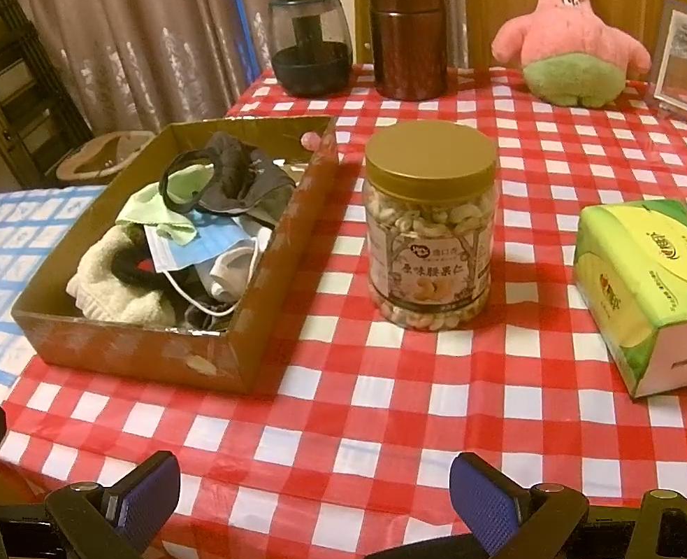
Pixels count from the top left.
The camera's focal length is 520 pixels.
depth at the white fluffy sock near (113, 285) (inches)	16.2
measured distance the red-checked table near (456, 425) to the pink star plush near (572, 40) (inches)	22.4
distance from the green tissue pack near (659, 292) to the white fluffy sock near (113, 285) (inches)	16.3
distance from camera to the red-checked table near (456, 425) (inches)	13.5
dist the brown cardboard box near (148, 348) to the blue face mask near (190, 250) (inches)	3.6
